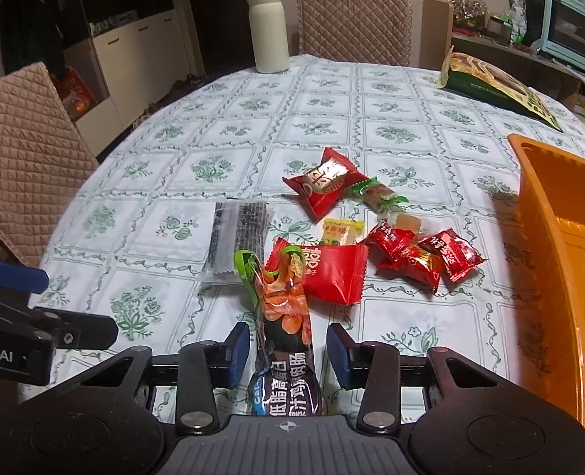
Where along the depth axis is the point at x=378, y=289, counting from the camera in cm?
about 20.1 centimetres
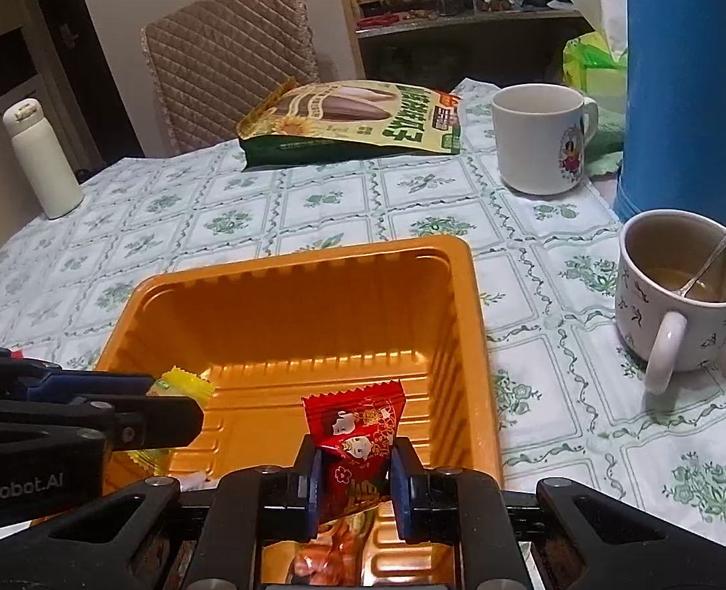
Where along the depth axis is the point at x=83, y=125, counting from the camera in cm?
about 283.2 centimetres
